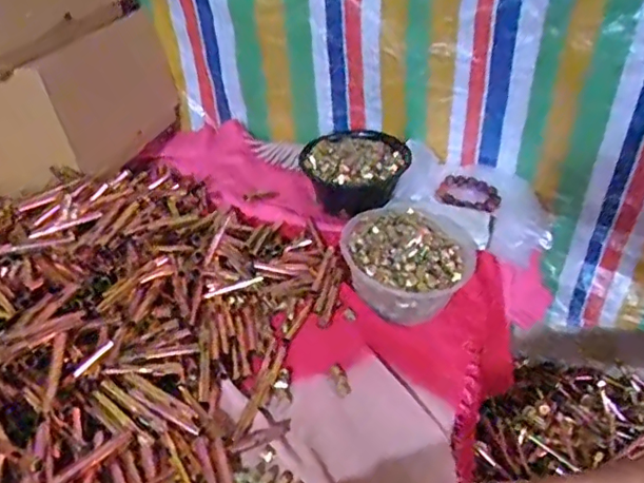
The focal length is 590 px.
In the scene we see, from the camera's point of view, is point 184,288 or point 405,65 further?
point 405,65

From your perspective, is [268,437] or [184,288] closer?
[268,437]

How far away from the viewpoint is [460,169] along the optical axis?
95.5 centimetres

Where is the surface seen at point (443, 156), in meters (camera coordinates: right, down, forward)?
(0.198, -0.139, 0.958)

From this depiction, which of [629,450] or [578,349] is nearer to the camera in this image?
[629,450]

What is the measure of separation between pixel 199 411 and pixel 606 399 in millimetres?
781

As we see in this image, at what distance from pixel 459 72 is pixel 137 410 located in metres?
0.622

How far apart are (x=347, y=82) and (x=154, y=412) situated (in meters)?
0.578

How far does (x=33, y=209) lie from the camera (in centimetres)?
72.2

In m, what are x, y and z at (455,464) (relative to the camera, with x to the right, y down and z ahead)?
(0.133, 0.221, 0.582)

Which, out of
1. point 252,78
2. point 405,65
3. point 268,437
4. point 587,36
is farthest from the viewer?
point 252,78

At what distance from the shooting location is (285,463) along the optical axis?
565mm

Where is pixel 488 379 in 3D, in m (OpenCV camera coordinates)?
(0.279, 0.231, 0.983)

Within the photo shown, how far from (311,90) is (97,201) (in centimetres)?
38.8

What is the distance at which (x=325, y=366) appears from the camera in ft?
2.149

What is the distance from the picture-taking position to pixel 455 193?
2.963ft

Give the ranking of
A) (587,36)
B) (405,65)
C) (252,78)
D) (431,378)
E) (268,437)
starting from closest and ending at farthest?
(268,437) < (431,378) < (587,36) < (405,65) < (252,78)

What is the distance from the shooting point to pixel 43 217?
715mm

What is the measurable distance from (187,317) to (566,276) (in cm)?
66.7

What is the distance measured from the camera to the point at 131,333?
623 mm

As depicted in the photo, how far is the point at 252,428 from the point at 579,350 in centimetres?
76.3

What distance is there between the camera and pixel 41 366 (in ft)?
1.867

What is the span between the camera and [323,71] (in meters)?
0.919
